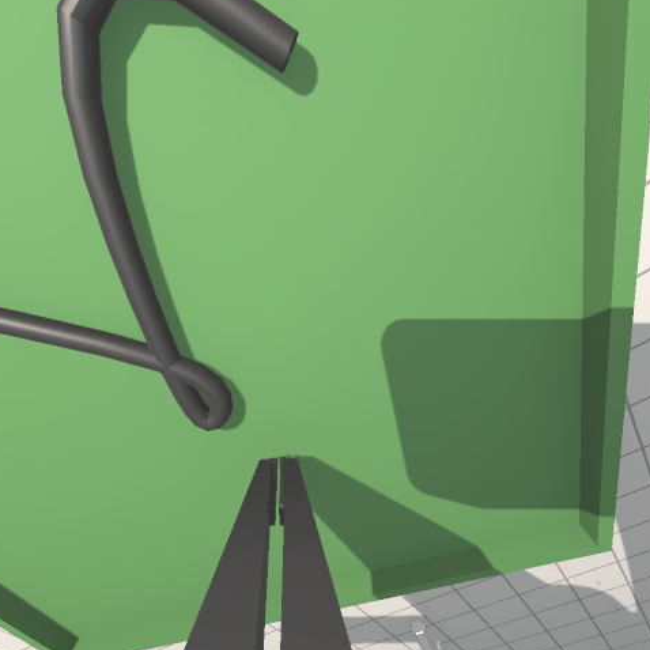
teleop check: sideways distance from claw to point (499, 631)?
9.8 cm to the right
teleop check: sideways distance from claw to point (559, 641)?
13.0 cm to the right
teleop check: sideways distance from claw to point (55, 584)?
8.6 cm to the left
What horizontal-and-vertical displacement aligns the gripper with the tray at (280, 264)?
0.1 cm to the right; 5.4 cm up
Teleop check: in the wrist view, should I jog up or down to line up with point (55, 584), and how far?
6.5 cm down
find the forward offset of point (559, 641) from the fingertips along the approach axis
~1.4 cm
